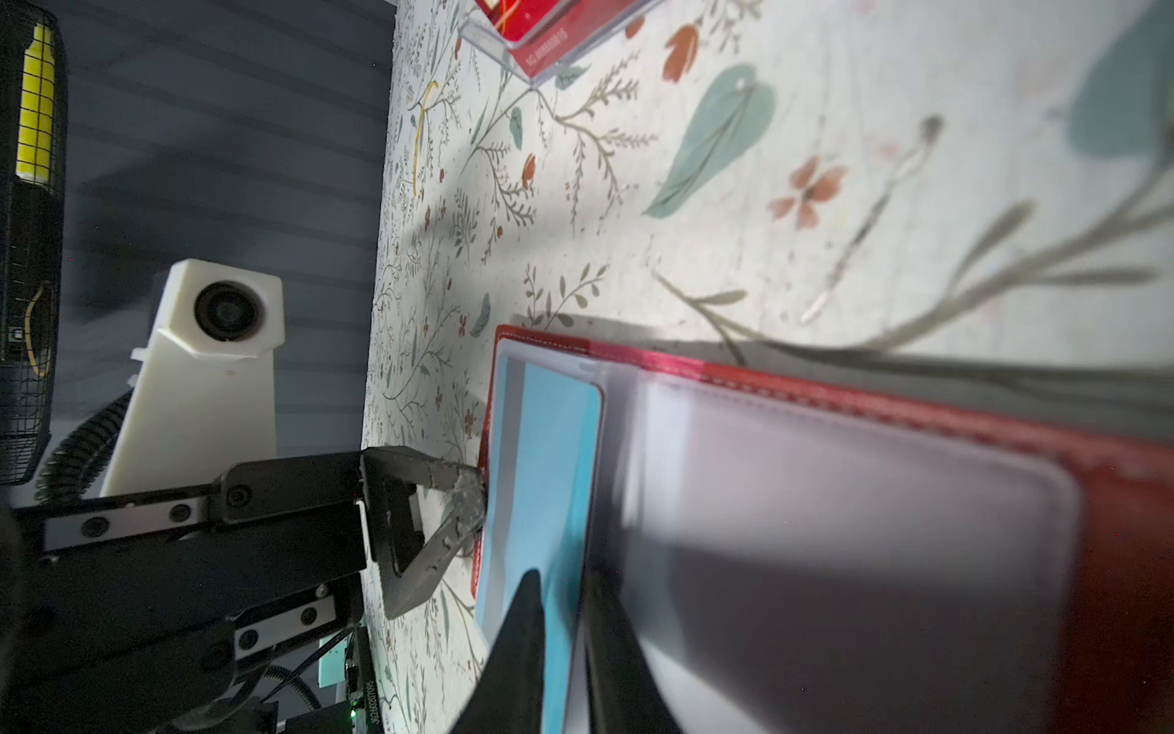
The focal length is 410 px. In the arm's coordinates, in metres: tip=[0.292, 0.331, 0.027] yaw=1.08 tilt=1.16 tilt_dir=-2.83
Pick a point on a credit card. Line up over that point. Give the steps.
Credit card: at (546, 458)
Where the gripper would land: (566, 591)
Error right in the picture ≈ -0.008 m
Error up in the picture ≈ 0.028 m
Picture right, in the arm's axes = (cos(yaw), sin(yaw)) = (cos(1.08), sin(1.08)) = (0.471, 0.882)
Picture up, in the arm's axes = (-sin(yaw), cos(yaw)) = (-0.882, 0.471)
Move = error right * picture right + error up * picture up = -0.008 * (0.471, 0.882) + 0.028 * (-0.882, 0.471) = (-0.028, 0.006) m
Target = tip + move = (0.292, 0.331) + (-0.028, 0.006) = (0.264, 0.337) m
Length of the move = sqrt((-0.028)^2 + 0.006^2) = 0.029 m
Lined up already (within 0.02 m)? 0.029 >= 0.02, so no
